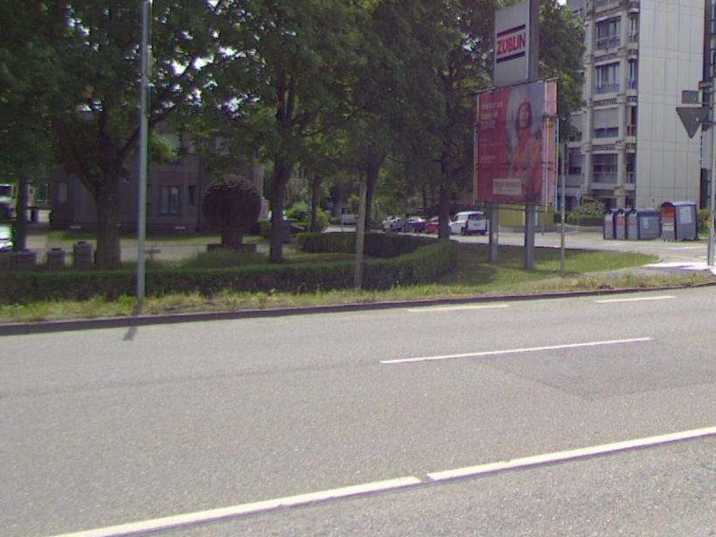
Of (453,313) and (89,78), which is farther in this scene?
(89,78)

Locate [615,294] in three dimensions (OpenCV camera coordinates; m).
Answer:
(3.79, 0.40, 12.48)

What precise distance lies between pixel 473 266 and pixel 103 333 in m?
12.9

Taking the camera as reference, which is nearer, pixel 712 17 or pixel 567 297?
pixel 567 297

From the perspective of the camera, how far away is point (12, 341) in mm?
9509

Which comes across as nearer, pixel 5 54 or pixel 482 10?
pixel 5 54

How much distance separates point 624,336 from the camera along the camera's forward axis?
28.3 ft

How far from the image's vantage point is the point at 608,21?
7062cm

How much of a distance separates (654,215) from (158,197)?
2730cm

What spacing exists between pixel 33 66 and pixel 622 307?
1100 centimetres

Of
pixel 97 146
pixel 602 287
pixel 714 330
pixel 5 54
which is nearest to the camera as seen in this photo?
pixel 714 330

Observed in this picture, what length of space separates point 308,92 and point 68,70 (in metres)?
5.41

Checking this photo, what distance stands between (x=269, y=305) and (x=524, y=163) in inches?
477

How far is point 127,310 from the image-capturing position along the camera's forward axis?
10740 millimetres

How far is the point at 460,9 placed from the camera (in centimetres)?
2816

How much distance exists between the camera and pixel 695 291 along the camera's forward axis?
12.8m

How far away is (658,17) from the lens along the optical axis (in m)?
63.6

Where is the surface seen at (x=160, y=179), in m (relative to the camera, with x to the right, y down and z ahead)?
(-10.66, -4.83, 50.96)

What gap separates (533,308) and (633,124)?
188 ft

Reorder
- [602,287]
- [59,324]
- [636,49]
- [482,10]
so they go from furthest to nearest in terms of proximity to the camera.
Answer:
1. [636,49]
2. [482,10]
3. [602,287]
4. [59,324]

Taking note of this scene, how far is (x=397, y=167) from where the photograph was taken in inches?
1067

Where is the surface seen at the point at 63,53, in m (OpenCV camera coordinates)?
(-5.20, -3.78, 16.77)

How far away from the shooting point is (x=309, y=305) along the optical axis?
11488 millimetres
